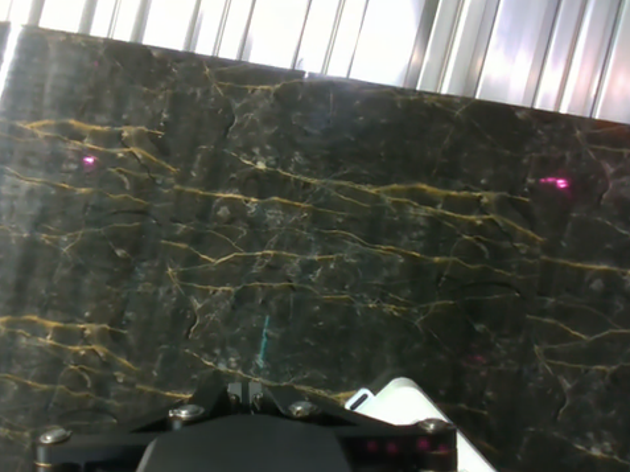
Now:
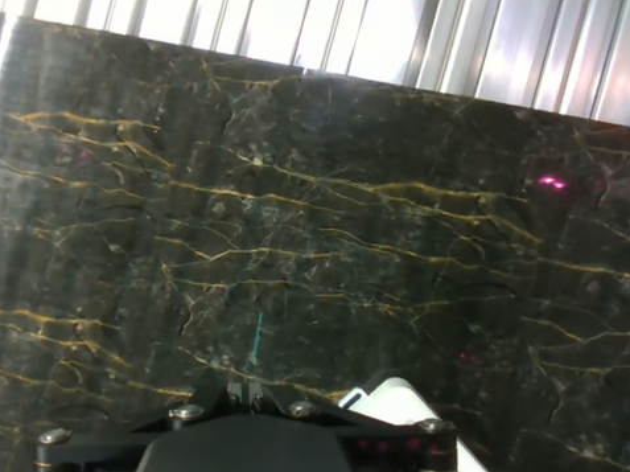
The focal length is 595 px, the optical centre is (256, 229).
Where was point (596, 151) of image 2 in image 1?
[597, 149]
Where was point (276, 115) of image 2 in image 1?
[279, 119]
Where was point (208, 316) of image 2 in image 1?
[214, 319]
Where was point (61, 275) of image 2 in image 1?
[69, 280]
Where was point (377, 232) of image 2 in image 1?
[380, 232]
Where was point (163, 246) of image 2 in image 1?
[168, 250]
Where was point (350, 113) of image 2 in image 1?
[352, 115]
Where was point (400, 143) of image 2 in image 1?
[403, 144]
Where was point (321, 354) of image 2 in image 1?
[327, 356]
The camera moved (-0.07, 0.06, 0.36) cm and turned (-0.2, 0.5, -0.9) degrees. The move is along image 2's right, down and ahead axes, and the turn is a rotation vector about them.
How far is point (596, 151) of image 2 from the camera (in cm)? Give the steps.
Match in image 1: (597, 149)
Lens distortion: small
With the camera's turn undone = (597, 149) rotated by (0.2, -0.5, 0.9) degrees = (592, 153)
Shift in x = 592 - 596 = -4 px, too small to triangulate
Depth by eye ≈ 39.2 cm
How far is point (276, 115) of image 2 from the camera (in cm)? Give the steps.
Match in image 1: (279, 119)
Lens distortion: small
With the camera's turn undone = (279, 119) rotated by (0.2, -0.5, 0.9) degrees = (276, 117)
Shift in y = 117 - 115 = 2 px, too small to triangulate
Depth by eye ≈ 41.0 cm
